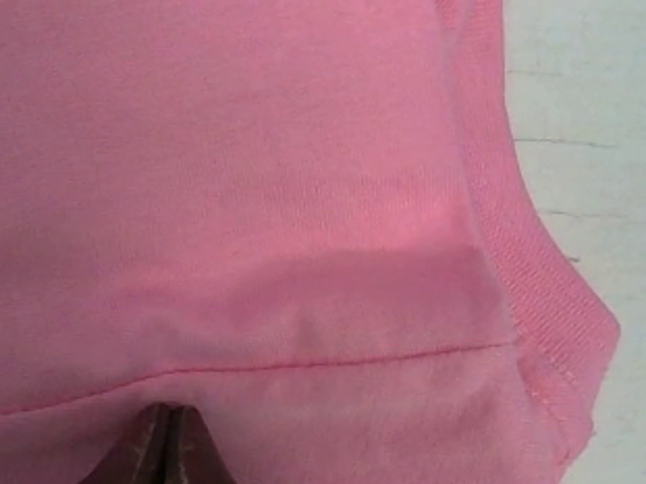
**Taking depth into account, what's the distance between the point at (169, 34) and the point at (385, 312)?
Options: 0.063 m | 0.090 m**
0.063 m

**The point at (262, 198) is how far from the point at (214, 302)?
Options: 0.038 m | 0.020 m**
0.020 m

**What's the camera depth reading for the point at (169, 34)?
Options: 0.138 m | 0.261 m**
0.138 m

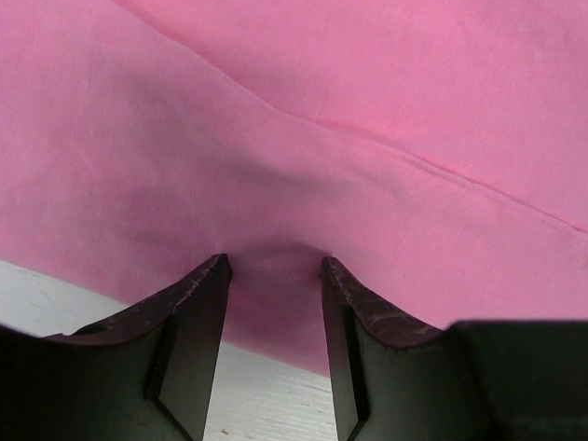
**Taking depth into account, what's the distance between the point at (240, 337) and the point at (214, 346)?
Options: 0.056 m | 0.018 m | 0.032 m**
0.032 m

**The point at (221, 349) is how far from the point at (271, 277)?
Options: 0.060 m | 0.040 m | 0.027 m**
0.040 m

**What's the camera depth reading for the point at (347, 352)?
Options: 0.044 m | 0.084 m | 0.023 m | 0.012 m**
0.084 m

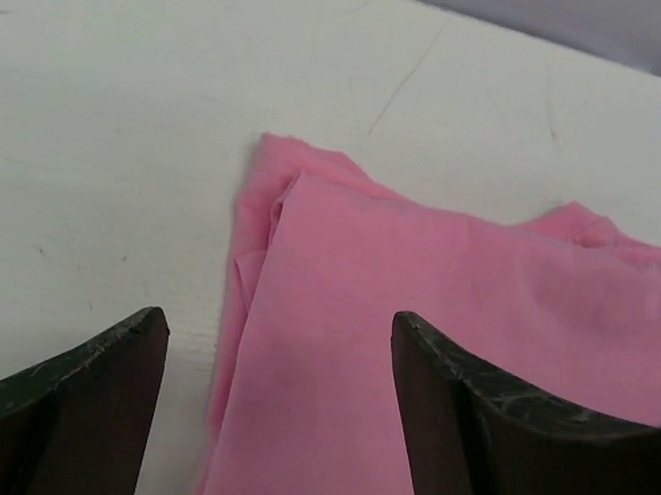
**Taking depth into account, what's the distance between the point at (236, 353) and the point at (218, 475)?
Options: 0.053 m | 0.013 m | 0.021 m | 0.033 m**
0.053 m

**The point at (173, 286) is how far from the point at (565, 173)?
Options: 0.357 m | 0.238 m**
0.238 m

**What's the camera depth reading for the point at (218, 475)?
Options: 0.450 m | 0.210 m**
0.210 m

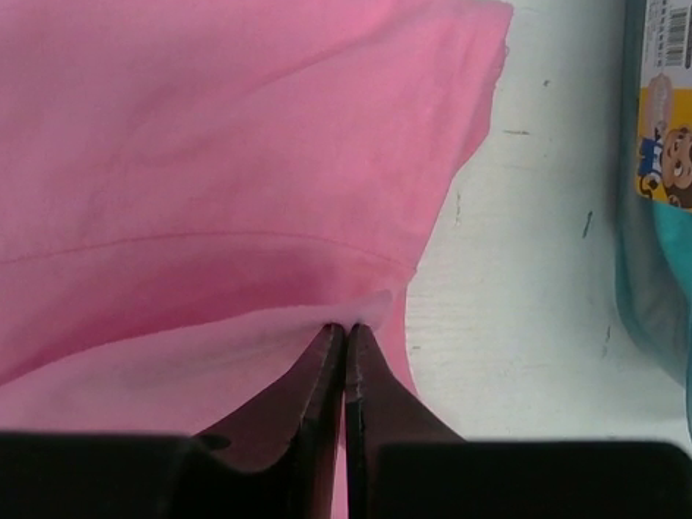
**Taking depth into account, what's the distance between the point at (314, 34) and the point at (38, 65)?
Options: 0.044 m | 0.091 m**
0.091 m

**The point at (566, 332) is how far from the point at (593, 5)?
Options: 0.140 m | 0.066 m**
0.140 m

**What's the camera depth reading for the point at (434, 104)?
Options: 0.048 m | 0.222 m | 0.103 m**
0.222 m

